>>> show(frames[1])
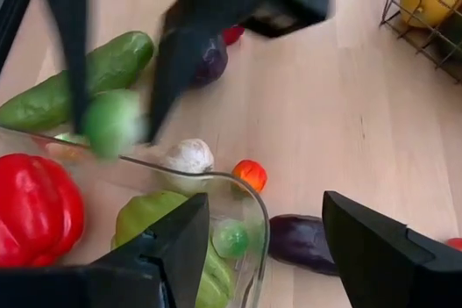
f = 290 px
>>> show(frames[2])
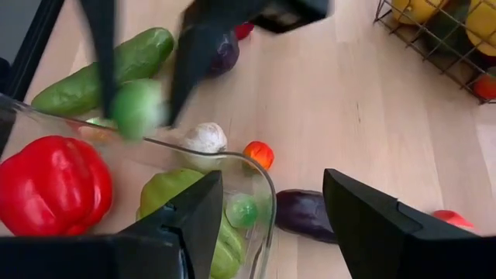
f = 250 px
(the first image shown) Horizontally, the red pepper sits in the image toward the left.
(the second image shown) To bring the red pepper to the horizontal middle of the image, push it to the right.
